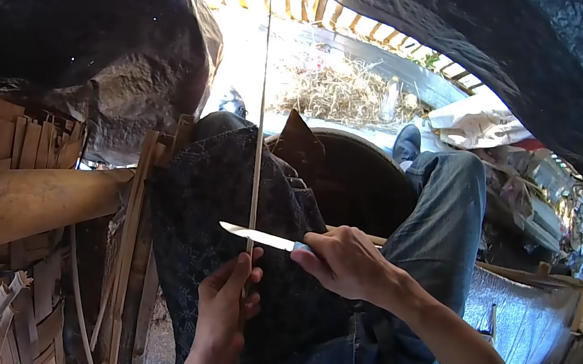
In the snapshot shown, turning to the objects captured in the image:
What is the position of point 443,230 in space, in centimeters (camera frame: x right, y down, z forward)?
(25.5, 7.3, 39.6)

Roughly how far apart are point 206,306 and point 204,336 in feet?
0.114

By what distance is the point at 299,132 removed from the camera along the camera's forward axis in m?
0.603

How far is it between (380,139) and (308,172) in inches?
20.15

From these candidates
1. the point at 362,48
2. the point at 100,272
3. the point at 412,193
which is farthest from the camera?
the point at 362,48

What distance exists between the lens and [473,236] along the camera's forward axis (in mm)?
381

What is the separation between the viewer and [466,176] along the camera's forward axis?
420mm

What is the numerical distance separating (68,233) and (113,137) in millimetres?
340

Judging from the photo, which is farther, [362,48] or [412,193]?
[362,48]

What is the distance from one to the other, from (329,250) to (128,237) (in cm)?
35.1

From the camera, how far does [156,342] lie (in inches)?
17.30

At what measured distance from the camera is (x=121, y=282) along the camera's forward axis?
0.418 metres

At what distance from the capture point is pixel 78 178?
278 mm

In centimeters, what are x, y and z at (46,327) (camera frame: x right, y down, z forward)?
(-41.9, 26.2, 28.3)

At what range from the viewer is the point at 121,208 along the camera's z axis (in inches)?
15.59

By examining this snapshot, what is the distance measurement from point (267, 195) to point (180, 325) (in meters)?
0.228

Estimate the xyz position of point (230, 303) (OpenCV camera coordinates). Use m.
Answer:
(-0.060, 0.127, 0.261)

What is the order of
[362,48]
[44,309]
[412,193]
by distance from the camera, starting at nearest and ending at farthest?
1. [44,309]
2. [412,193]
3. [362,48]

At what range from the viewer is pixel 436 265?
1.208 ft

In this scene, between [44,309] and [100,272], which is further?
[100,272]

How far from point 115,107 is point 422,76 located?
3.659 feet

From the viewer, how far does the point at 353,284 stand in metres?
0.300
